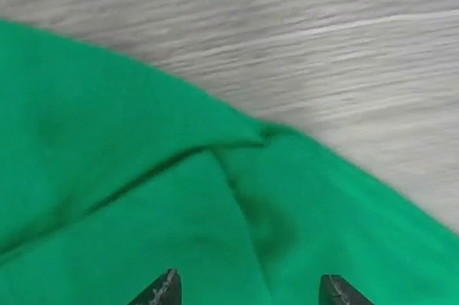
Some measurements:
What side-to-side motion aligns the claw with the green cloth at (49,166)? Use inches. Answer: left: 2.9 inches
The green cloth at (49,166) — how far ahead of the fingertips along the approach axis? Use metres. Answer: 0.046 metres
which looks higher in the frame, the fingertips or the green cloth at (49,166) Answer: the green cloth at (49,166)
